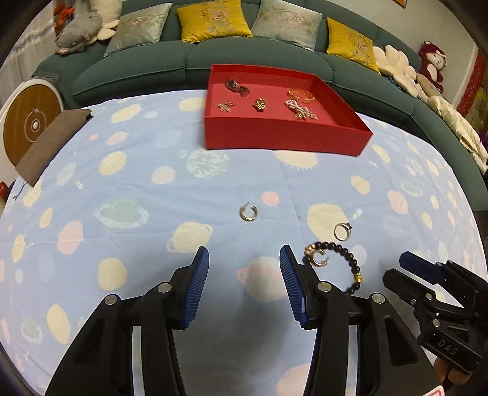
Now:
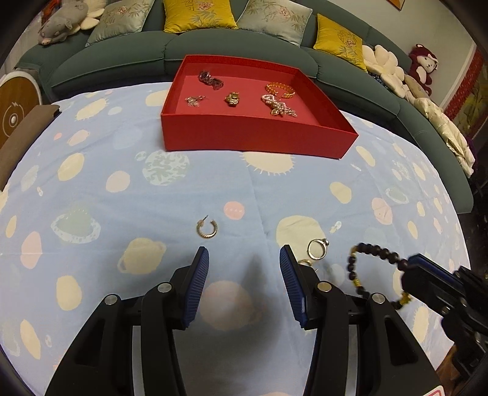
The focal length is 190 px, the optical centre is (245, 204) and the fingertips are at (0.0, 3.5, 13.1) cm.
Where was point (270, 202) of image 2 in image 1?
[300, 192]
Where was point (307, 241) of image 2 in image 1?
[333, 225]
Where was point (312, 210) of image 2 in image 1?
[336, 200]
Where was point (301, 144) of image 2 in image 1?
[323, 143]
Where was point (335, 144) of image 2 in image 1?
[353, 143]
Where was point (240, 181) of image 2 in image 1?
[274, 175]
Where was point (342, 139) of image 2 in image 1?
[360, 138]
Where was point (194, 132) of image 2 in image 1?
[232, 133]
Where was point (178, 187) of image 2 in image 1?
[221, 179]
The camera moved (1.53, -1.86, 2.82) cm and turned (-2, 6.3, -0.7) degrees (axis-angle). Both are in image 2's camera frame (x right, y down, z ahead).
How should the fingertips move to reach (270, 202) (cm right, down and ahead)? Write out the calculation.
Same point in image 1: (300, 192)
Lens distortion: small
With the camera's turn undone = (300, 192) rotated by (2, -6.3, 0.7) degrees = (278, 186)
Shift in y = 186 - 202 = -16 px
Pixels from centre = 186 - 204 = -18 px
Depth = (focal length × move down - pixels from centre × move ahead) / shift = (190 × (-1.86) - (-18) × 2.82) / (-16) = (-353.4 - (-50.76)) / (-16) = -302.64 / (-16) = 18.9 cm
Right of the camera = (x - centre x) × depth / focal length = (270 - 245) × 18.9 / 190 = 2.5 cm
Down from the camera = (y - centre y) × depth / focal length = (202 - 204) × 18.9 / 190 = -0.2 cm
From the fingertips = (right, down, depth) - fingertips = (2.5, -0.2, 18.9) - (0.0, 3.5, 13.1) = (2.5, -3.7, 5.8) cm
Is that point where the fingertips would close? no
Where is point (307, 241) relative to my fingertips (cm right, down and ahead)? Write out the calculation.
Same point in image 1: (333, 225)
Lens distortion: small
With the camera's turn undone = (333, 225) rotated by (2, -6.3, 0.7) degrees = (308, 218)
Shift in y = 218 - 241 = -23 px
Pixels from centre = 218 - 204 = 14 px
Depth = (focal length × move down - pixels from centre × move ahead) / shift = (190 × (-1.86) - 14 × 2.82) / (-23) = (-353.4 - 39.48) / (-23) = -392.88 / (-23) = 17.1 cm
Right of the camera ≈ 5.9 cm
Down from the camera ≈ 3.5 cm
From the fingertips = (right, down, depth) - fingertips = (5.9, 3.5, 17.1) - (0.0, 3.5, 13.1) = (5.9, 0.0, 4.0) cm
Is that point where the fingertips would close? no
